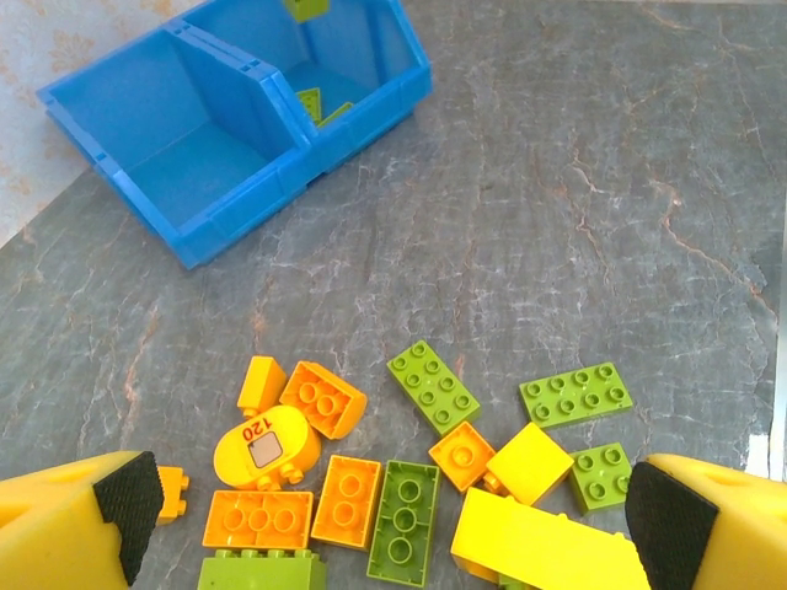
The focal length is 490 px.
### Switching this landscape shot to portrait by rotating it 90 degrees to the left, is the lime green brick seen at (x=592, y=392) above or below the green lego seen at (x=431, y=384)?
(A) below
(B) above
(B) above

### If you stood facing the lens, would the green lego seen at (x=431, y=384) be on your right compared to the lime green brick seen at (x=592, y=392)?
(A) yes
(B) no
(A) yes

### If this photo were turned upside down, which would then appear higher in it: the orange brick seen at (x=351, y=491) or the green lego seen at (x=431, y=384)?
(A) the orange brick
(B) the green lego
(A) the orange brick

